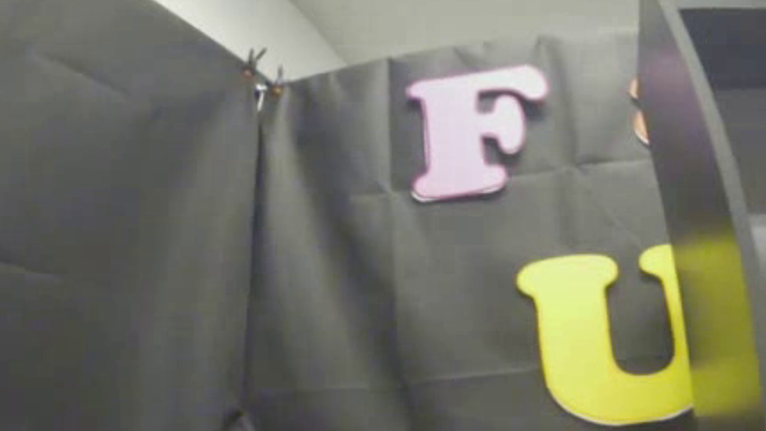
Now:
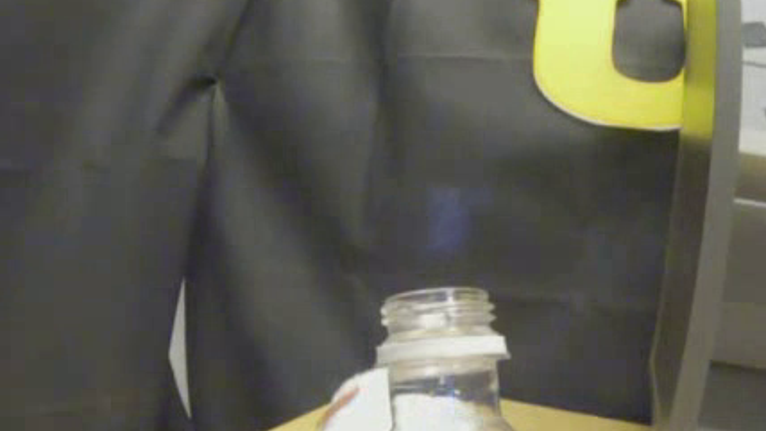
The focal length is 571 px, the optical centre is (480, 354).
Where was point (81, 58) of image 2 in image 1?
[115, 410]
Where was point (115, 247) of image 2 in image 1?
out of view
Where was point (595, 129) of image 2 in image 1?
[610, 429]
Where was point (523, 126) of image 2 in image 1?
out of view
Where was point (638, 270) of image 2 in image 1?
out of view
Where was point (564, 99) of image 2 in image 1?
[578, 405]
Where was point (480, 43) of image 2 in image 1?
[490, 356]
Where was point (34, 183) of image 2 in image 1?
out of view
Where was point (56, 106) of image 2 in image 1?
out of view
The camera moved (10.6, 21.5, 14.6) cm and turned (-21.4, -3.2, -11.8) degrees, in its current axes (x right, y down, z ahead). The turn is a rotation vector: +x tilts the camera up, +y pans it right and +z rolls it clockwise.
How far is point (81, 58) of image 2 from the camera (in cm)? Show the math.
Match in image 1: (115, 410)
Lens distortion: too large to triangulate
Estimated depth ≈ 59.8 cm
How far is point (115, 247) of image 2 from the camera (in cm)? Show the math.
Match in image 1: out of view, so can't triangulate
Estimated depth ≈ 76.7 cm
